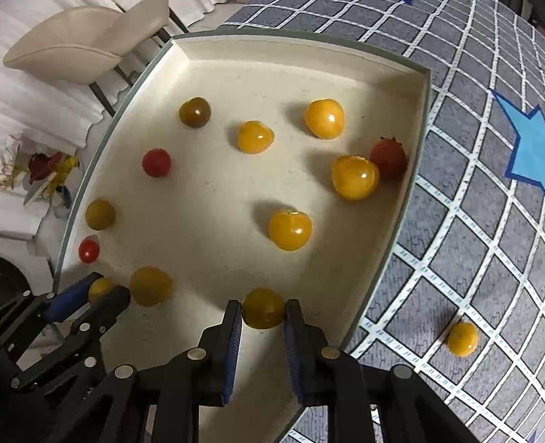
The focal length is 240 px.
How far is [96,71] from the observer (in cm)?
55.4

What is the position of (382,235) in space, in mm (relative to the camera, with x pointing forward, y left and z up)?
(118, -58, -6)

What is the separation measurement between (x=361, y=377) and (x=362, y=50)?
16.8 cm

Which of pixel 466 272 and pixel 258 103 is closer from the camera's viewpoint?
pixel 466 272

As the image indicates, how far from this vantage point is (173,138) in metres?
0.167

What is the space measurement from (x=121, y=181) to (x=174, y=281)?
0.336 feet

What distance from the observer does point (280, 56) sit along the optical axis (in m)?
0.151

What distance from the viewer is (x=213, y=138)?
0.157 metres

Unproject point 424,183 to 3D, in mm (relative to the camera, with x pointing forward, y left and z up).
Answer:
(121, -89, 24)

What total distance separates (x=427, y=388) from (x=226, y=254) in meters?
0.120

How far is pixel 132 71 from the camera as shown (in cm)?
105.2

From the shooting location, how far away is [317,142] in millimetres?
139

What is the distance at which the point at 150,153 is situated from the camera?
0.481ft

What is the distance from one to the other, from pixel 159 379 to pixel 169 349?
89 mm

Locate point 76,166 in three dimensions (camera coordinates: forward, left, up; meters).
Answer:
(1.022, 1.109, 0.354)

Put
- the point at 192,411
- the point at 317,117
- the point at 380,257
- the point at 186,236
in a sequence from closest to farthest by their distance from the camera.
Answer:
the point at 192,411 < the point at 380,257 < the point at 317,117 < the point at 186,236

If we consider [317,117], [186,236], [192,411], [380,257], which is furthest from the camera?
[186,236]

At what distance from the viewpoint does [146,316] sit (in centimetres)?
14.3

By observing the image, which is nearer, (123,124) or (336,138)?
(336,138)

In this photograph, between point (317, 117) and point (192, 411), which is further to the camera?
point (317, 117)

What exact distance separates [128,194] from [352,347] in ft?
0.623

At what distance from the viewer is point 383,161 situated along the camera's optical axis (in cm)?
11.3

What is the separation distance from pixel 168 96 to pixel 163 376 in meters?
0.212
